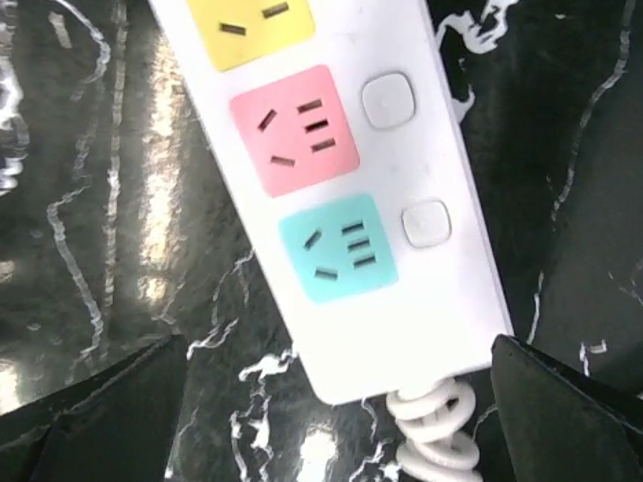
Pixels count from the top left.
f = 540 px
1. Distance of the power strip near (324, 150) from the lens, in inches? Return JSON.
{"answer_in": 6.9}
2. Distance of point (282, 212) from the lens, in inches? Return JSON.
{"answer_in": 7.2}
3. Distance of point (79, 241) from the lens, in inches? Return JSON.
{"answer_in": 9.0}
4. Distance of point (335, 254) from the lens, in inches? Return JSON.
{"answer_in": 7.3}
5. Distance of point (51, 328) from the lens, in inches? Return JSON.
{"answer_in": 9.7}
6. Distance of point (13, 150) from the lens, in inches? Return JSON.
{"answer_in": 8.6}
